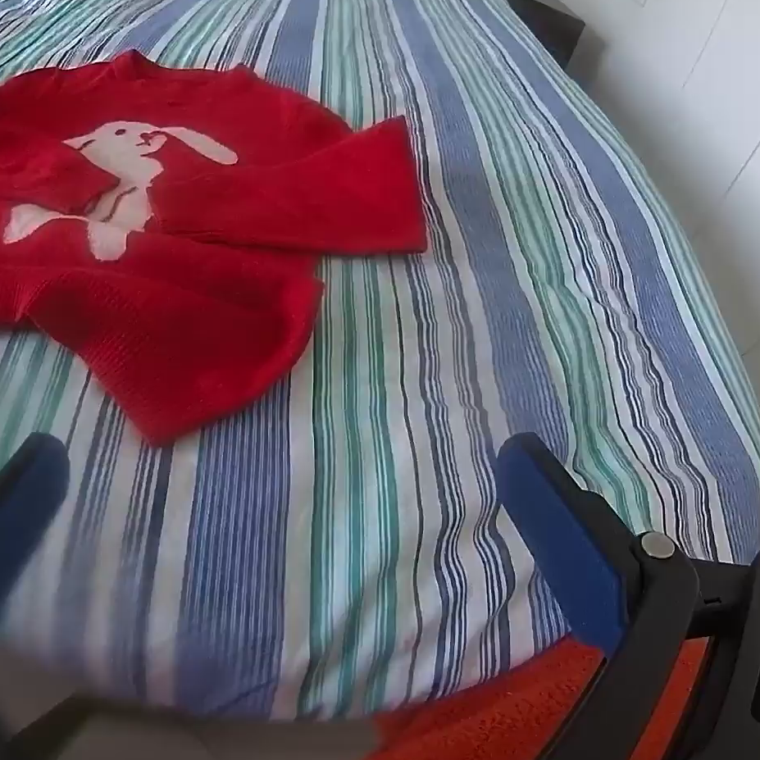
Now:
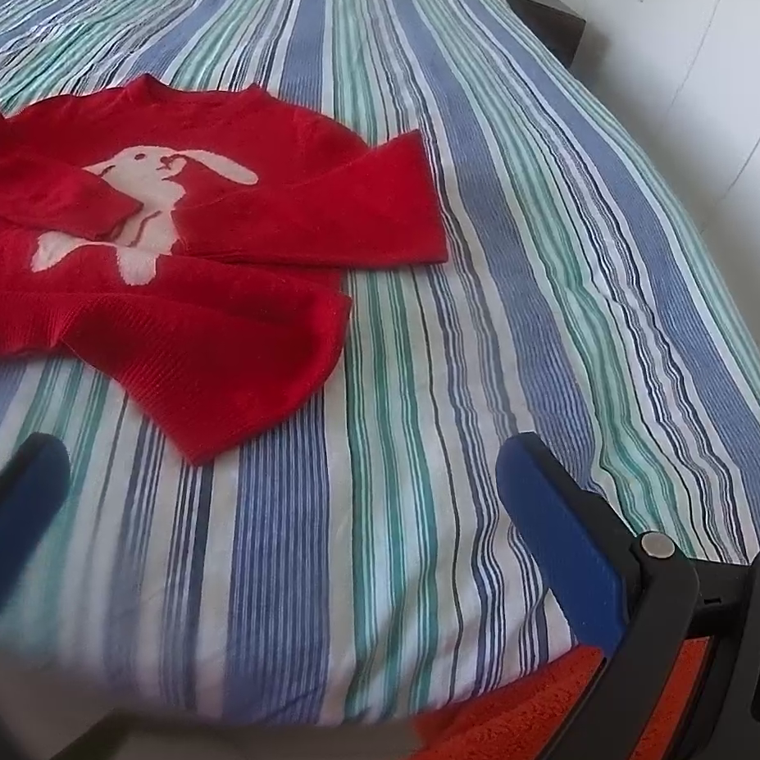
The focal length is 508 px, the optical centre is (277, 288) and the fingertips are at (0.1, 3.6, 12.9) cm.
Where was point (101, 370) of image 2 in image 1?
[65, 346]
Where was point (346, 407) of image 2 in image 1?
[312, 394]
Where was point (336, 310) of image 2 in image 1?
[308, 295]
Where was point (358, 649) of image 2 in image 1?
[313, 644]
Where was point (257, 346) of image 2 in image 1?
[224, 328]
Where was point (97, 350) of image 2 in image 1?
[63, 325]
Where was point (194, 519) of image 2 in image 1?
[151, 502]
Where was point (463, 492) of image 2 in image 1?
[429, 487]
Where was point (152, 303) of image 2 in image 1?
[120, 279]
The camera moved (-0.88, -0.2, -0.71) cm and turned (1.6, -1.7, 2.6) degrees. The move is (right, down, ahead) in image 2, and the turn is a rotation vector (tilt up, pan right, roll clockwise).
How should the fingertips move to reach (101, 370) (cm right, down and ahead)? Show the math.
Match in image 1: (65, 346)
Lens distortion: too large to triangulate
Depth: about 29.6 cm
Right of the camera: about -10.8 cm
Down from the camera: about 5.1 cm
Offset = (right, down, depth) - fingertips = (-10.8, 5.1, 29.6) - (0.1, 3.6, 12.9) = (-10.9, 1.5, 16.7) cm
Between the fingers? no
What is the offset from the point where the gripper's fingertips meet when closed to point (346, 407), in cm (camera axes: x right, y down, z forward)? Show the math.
Match in image 1: (312, 394)
Lens distortion: too large to triangulate
Depth: about 30.4 cm
Right of the camera: about 4.3 cm
Down from the camera: about 7.3 cm
Offset = (right, down, depth) - fingertips = (4.3, 7.3, 30.4) - (0.1, 3.6, 12.9) = (4.2, 3.7, 17.5) cm
Between the fingers? no
